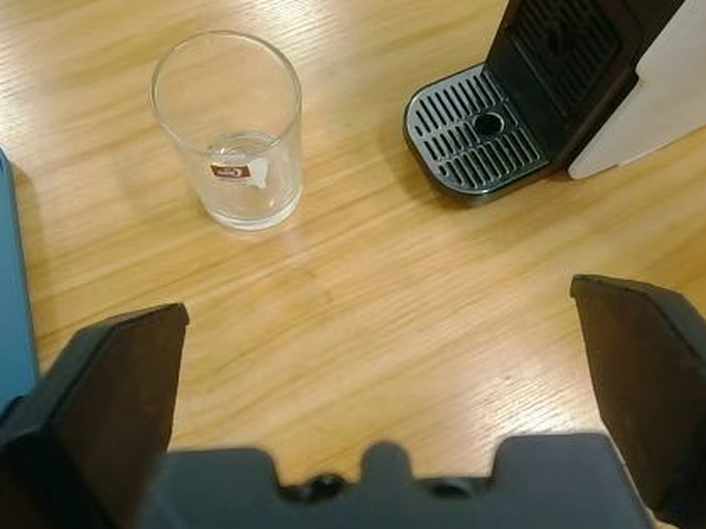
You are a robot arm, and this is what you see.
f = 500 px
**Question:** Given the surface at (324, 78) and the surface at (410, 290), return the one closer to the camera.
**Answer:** surface at (410, 290)

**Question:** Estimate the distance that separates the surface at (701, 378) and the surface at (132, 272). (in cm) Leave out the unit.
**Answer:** 30.0

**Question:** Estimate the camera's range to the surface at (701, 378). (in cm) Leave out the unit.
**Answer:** 7.2

